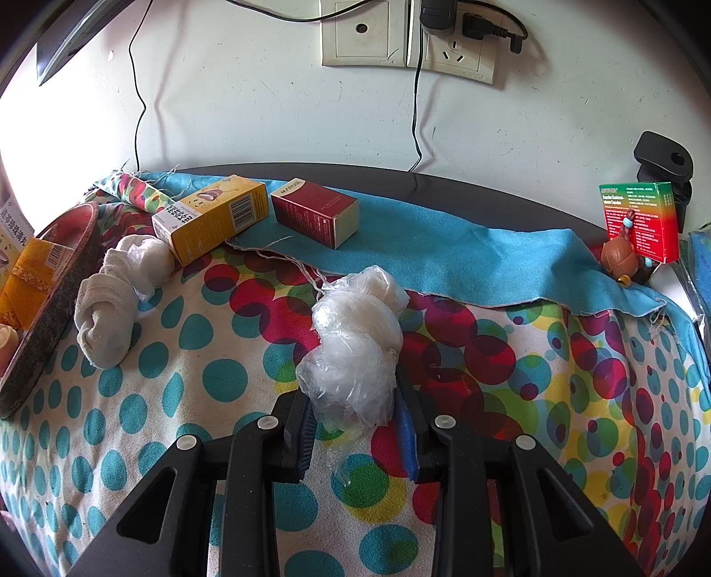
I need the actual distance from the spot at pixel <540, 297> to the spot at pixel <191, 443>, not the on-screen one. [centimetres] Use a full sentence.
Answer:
The distance separating the spot at pixel <540, 297> and the spot at pixel <191, 443> is roughly 18.1 centimetres.
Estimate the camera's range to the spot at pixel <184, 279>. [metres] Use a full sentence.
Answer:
The spot at pixel <184, 279> lies at roughly 0.165 metres from the camera.
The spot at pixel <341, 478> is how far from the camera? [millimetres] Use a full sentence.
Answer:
The spot at pixel <341, 478> lies at roughly 97 millimetres from the camera.
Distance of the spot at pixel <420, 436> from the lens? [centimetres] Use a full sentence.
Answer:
Seen from the camera, the spot at pixel <420, 436> lies at a depth of 7.1 centimetres.
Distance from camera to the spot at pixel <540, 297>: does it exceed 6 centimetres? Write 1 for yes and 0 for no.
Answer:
1
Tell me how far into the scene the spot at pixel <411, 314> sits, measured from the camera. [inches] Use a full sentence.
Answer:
The distance between the lens and the spot at pixel <411, 314> is 6.0 inches.
